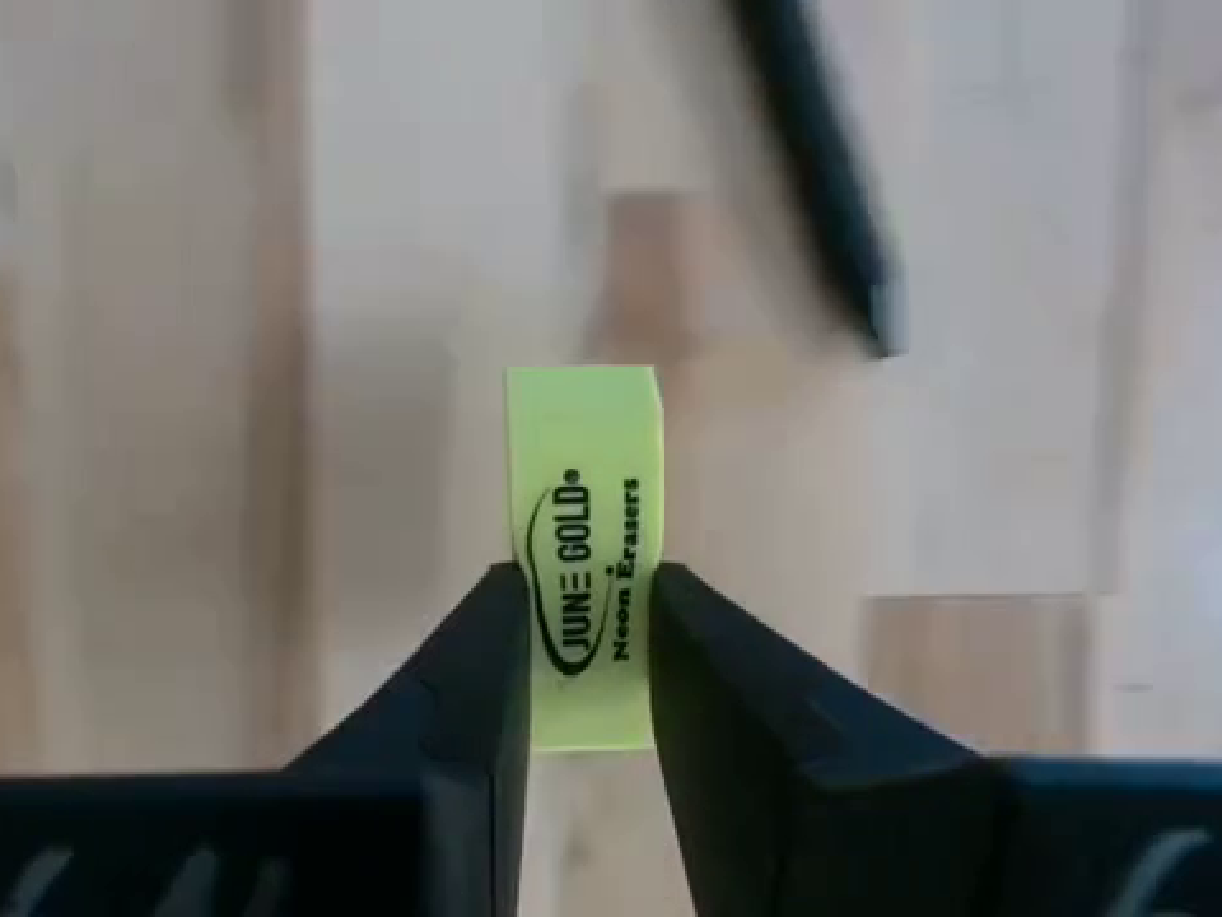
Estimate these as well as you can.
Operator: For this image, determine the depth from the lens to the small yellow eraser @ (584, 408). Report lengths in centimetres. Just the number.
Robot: 10.0
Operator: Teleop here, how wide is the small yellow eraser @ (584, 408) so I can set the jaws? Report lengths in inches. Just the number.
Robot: 0.7
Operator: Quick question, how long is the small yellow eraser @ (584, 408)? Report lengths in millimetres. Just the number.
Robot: 47
